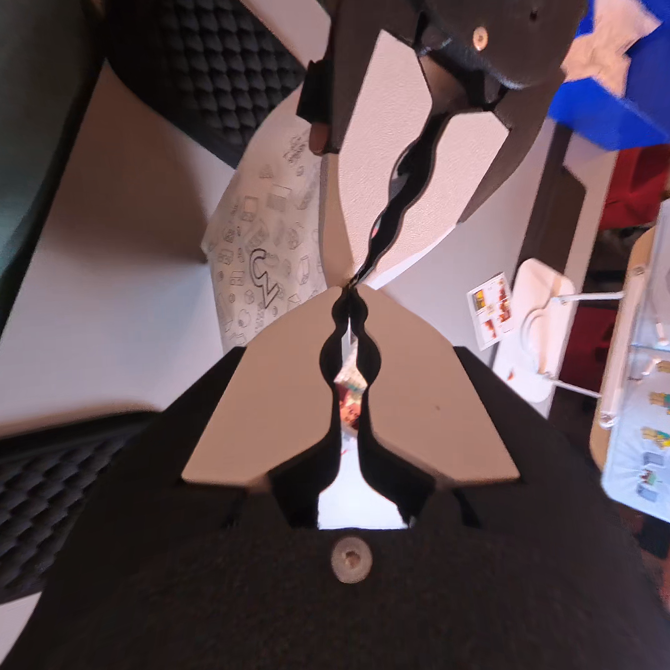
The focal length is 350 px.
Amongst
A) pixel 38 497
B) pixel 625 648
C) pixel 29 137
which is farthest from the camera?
pixel 38 497

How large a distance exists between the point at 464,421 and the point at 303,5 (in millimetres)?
449

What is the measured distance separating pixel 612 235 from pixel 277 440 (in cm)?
263.8

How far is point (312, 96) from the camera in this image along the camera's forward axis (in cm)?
13.1

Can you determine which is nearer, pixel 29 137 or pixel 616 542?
pixel 616 542

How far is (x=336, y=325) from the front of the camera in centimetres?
10.4

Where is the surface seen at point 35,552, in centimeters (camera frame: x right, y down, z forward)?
(-23.3, 16.9, 30.1)

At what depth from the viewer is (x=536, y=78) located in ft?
0.40

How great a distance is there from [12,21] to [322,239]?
9.67 inches

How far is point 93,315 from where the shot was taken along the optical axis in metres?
0.31

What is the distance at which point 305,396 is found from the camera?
0.08 metres

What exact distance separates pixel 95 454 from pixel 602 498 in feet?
1.16

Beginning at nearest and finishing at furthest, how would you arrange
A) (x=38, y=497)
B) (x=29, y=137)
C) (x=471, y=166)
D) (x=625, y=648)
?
(x=625, y=648), (x=471, y=166), (x=29, y=137), (x=38, y=497)

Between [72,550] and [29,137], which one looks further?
[29,137]

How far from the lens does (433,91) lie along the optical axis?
135 millimetres

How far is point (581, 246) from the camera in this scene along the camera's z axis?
24.33 inches

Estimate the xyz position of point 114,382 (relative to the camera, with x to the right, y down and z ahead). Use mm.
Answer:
(-192, 40, 323)

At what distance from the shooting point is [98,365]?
1.036 feet

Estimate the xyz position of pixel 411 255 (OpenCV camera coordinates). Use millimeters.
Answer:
(32, -33, 139)

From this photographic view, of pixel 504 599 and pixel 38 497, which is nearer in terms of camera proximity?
pixel 504 599

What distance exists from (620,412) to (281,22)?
22.83 inches

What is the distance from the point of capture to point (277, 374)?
89mm
